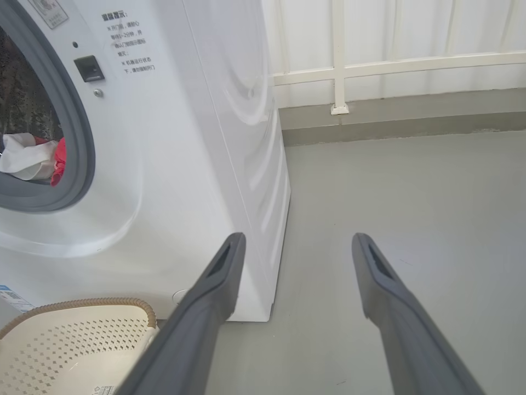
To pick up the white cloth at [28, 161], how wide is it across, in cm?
roughly 7.3 centimetres

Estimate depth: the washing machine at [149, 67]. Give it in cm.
roughly 21.3 centimetres

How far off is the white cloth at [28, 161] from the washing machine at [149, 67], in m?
roughly 0.330 metres

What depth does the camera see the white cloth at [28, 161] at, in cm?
roughly 38.6 centimetres

